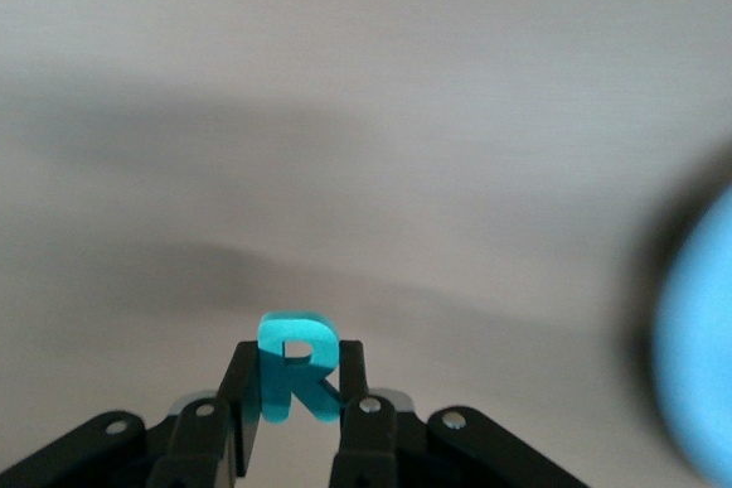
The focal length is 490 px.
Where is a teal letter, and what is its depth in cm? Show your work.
Position in the image: (285, 375)
Endpoints: (261, 367), (336, 366)
Span in pixels = √((336 − 261)² + (367 − 366)²) = 75 px
Actual span ≈ 2.3 cm
Depth = focal length × actual span / span in pixels = 490 × 2.3 / 75 = 15.0 cm
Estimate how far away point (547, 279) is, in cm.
23.4
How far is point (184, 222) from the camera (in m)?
0.237
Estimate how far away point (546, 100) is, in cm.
22.4
